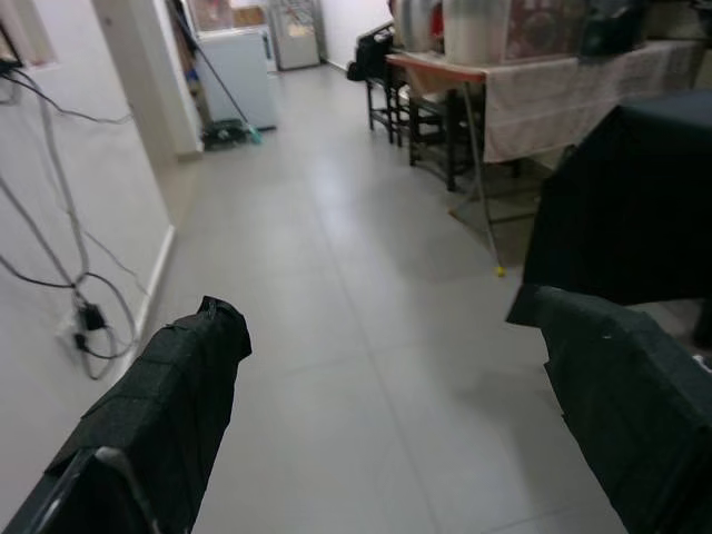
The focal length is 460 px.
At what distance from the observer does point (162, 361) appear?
0.243 ft

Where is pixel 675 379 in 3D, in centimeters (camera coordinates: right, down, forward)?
(4.6, 1.6, 6.6)

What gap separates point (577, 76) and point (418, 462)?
3.190ft

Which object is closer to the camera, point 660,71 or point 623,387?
point 623,387

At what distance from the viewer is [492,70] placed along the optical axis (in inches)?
41.92

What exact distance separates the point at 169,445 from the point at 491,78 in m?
1.15

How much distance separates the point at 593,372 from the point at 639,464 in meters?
0.02

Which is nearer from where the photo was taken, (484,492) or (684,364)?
(684,364)

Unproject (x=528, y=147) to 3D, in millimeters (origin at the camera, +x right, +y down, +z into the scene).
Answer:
(432, -307, 1165)

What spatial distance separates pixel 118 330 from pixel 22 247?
16.10 inches

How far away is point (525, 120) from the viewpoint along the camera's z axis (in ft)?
3.70

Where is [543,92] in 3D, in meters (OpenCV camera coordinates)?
(0.445, -0.422, 1.103)

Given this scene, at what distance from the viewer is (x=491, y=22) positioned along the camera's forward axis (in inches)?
42.26

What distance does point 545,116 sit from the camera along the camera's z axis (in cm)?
113.2

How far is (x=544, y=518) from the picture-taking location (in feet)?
2.84

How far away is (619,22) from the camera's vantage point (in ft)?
3.49

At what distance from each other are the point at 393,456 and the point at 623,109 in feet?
2.62

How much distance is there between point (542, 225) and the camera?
84.2 cm

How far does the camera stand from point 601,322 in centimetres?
7.9

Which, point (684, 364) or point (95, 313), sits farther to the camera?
point (95, 313)

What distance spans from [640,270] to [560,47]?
58.3 centimetres
